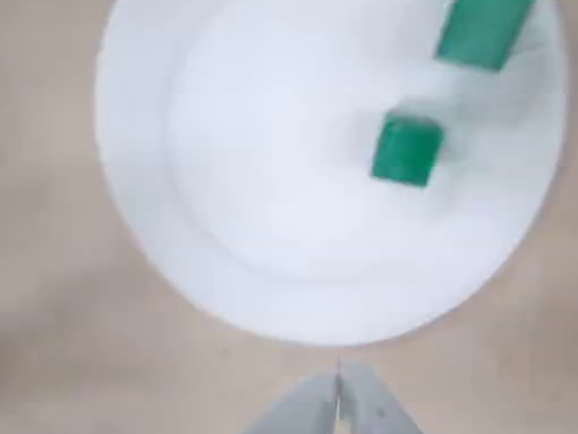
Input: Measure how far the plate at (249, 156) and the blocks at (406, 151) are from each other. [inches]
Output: 2.5 inches
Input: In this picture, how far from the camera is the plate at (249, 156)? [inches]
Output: 6.9 inches
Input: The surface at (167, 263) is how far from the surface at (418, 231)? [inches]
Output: 4.7 inches
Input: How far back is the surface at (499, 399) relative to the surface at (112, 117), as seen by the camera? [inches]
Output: 1.3 inches
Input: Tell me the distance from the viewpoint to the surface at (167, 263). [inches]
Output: 7.6 inches
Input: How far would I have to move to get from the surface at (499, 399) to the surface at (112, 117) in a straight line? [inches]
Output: 9.2 inches
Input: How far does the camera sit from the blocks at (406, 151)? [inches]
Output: 6.1 inches
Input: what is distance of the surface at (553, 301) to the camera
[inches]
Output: 7.5 inches
